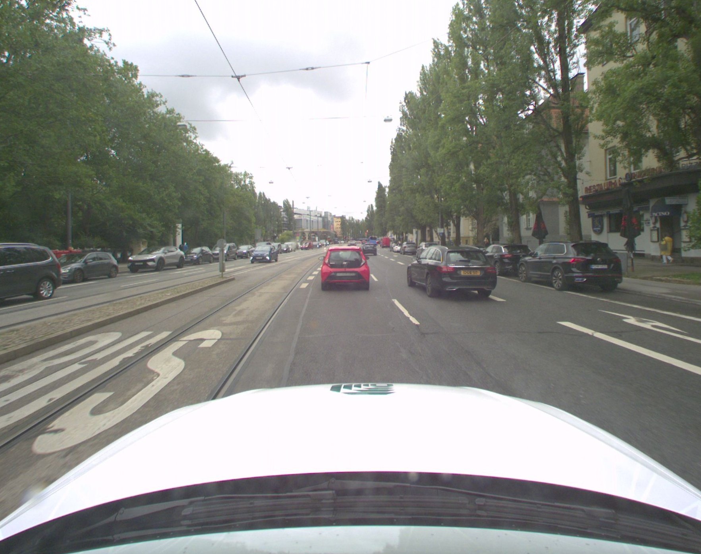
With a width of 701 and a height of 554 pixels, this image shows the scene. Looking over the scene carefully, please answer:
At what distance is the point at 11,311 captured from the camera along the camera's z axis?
9.89 m

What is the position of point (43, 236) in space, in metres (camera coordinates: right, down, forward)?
(-24.65, -3.25, 31.21)

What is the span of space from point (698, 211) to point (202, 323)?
1589cm

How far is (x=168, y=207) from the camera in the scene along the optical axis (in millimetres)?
39595

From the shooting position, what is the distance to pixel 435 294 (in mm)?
10532

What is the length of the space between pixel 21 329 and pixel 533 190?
2098cm

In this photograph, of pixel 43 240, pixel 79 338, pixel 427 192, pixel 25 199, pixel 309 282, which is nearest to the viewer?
pixel 79 338

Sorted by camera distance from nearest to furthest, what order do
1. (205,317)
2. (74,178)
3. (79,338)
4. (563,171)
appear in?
(79,338)
(205,317)
(563,171)
(74,178)

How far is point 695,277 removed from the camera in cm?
1319

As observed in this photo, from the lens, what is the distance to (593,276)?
459 inches

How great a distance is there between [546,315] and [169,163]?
150 feet

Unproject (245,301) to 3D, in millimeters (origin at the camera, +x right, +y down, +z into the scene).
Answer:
(-2787, 622, 10444)

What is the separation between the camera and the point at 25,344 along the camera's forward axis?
5.78 meters

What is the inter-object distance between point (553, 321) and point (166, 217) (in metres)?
41.6

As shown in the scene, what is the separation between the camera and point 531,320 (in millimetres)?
7702

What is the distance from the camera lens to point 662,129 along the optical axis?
14582 millimetres

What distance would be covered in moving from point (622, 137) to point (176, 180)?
46.5m

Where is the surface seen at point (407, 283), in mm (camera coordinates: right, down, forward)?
(2203, 215, 14860)

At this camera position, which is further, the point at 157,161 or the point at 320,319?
the point at 157,161

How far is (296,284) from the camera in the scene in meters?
14.6

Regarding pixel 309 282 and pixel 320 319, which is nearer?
pixel 320 319

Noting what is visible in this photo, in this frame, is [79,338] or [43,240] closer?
[79,338]

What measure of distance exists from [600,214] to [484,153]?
9715 mm
